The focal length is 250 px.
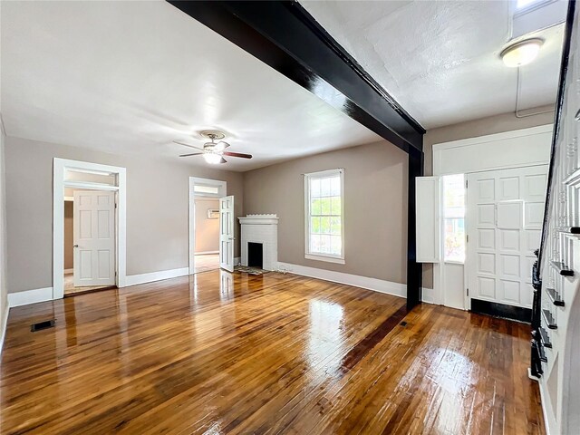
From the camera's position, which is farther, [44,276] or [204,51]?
[44,276]

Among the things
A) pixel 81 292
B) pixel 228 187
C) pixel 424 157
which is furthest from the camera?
pixel 228 187

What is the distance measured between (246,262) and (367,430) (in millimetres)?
5794

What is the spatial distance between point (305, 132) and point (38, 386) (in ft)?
13.4

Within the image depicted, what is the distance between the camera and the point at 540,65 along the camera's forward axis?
227 centimetres

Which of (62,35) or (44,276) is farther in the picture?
(44,276)

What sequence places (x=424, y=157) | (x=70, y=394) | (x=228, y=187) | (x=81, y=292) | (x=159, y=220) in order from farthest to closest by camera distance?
(x=228, y=187), (x=159, y=220), (x=81, y=292), (x=424, y=157), (x=70, y=394)

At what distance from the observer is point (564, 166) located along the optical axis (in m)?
1.41

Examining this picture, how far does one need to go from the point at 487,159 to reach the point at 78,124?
18.6 feet

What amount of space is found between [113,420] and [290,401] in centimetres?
122

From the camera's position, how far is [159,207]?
5.68m

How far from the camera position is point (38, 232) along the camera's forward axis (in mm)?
4211

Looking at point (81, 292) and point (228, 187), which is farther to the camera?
point (228, 187)

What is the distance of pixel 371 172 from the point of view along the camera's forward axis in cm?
466

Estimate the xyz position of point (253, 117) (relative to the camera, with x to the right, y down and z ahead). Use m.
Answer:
(-0.48, -1.31, 3.29)

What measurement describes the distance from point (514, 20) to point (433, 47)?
495 mm

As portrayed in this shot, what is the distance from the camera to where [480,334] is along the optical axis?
115 inches

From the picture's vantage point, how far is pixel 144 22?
1.69 metres

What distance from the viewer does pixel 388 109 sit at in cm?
288

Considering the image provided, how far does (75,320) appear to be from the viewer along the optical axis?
3.44 metres

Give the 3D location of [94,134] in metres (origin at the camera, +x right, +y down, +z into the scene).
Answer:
(-3.03, -1.29, 3.89)

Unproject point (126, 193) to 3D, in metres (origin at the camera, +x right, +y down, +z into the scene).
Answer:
(-3.36, -0.49, 5.16)

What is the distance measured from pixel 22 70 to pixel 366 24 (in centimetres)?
287
